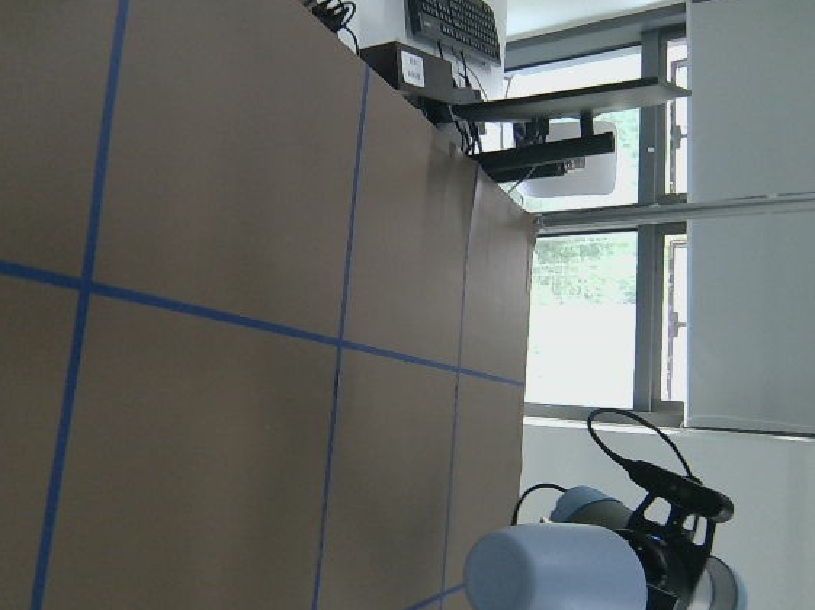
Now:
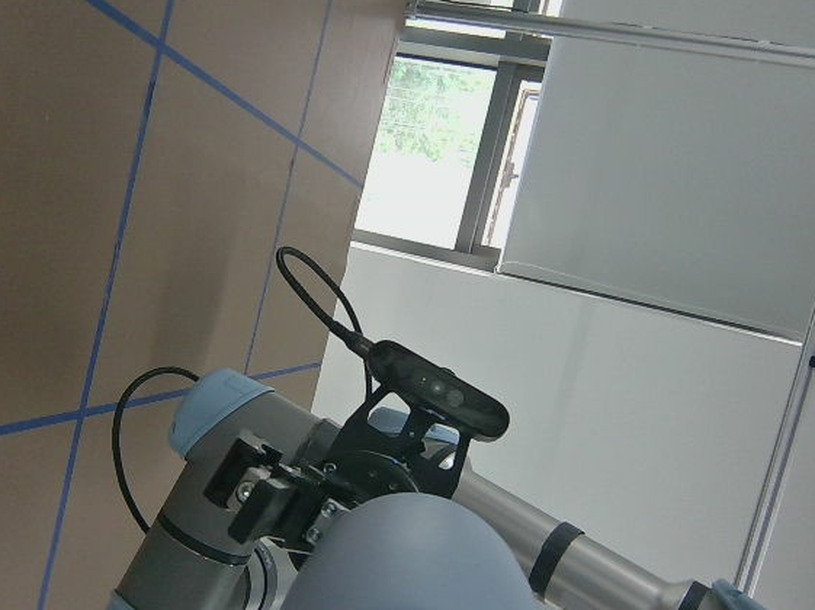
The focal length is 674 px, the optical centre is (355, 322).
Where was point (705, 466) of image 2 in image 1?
out of view
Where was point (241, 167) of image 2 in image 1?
[414, 408]
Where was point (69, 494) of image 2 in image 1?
out of view
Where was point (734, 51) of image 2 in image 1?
out of view
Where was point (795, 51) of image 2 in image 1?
out of view
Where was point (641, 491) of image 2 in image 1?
out of view
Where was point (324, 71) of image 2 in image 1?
[471, 304]
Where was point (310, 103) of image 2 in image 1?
[463, 335]
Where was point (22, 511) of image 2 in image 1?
out of view
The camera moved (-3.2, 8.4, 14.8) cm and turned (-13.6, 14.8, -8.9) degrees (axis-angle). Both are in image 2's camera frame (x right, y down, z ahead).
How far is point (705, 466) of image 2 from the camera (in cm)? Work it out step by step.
Match in image 1: out of view, so can't triangulate
Depth by eye ≈ 213.3 cm
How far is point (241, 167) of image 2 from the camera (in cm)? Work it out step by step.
Match in image 1: (414, 408)
Lens distortion: small
With the camera's turn undone = (414, 408) rotated by (13.6, -14.8, 8.9) degrees = (237, 241)
Shift in y = 241 − 167 = 74 px
Pixels from centre = 241 − 322 = -81 px
Depth = (focal length × move down − pixels from centre × move ahead) ÷ shift = (674 × 8.4 − (-81) × 14.8) ÷ 74 = (5661.6 − (-1198.8)) ÷ 74 = 6860.4 ÷ 74 = 92.7 cm
